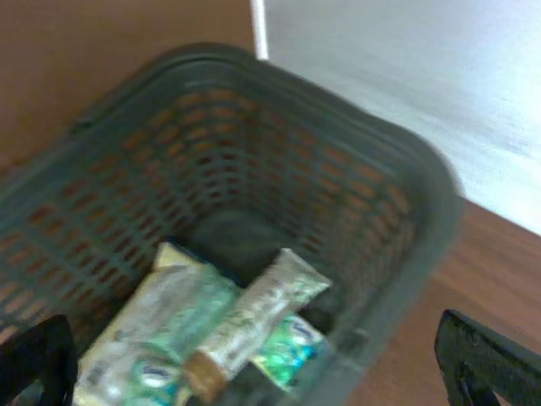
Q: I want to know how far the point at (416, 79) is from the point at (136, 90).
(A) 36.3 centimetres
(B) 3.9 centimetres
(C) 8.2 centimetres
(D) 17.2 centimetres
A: A
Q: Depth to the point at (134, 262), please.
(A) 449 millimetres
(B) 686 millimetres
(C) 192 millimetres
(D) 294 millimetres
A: A
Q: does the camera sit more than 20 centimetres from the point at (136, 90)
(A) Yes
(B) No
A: A
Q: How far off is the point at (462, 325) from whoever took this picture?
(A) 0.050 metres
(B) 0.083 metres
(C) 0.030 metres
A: B
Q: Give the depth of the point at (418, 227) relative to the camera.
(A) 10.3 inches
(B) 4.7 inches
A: A
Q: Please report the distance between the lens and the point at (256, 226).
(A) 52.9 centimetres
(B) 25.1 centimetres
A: A
